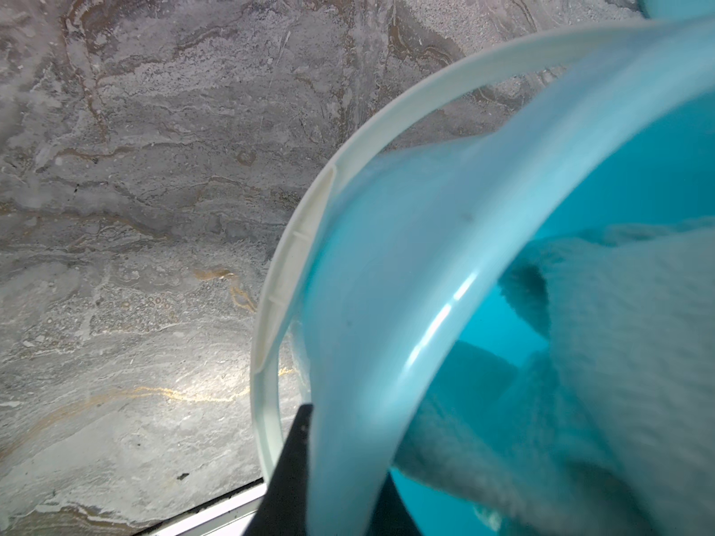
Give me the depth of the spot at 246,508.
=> ~231 mm.
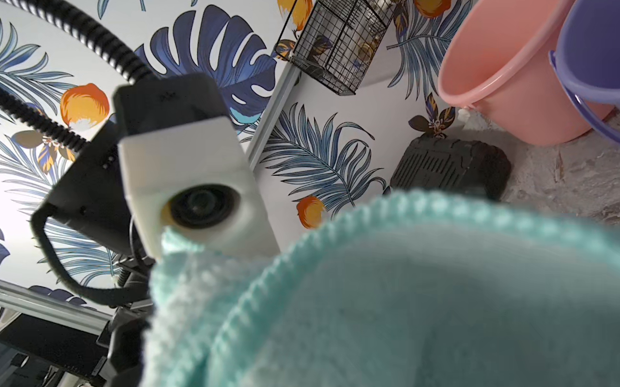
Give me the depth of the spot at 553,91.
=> ~387 mm.
